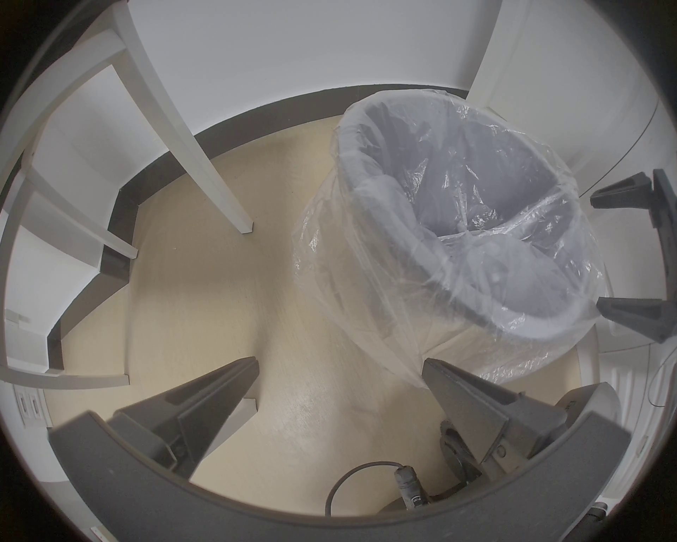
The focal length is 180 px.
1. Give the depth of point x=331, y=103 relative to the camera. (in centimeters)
~43.4 centimeters
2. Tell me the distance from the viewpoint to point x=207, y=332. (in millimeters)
~286 millimeters
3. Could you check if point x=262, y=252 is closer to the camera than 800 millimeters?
Yes
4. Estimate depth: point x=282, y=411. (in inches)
~9.7 inches
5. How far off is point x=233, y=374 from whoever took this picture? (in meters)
~0.070 meters
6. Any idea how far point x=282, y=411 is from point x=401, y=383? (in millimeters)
~203 millimeters
